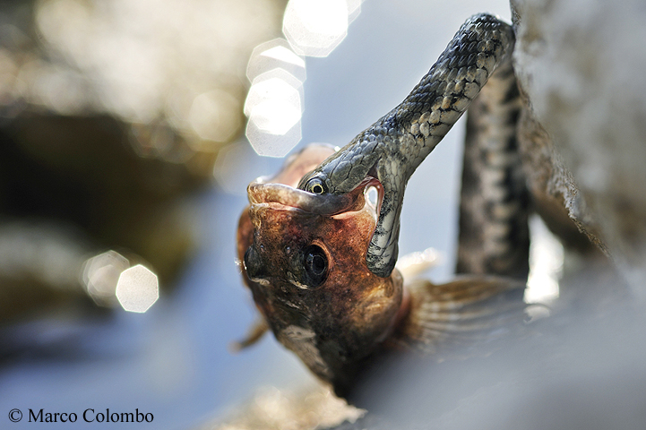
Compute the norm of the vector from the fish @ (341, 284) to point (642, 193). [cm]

Around 5.4 cm

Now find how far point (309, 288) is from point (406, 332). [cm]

Around 2.7 cm

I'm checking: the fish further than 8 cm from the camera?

Yes

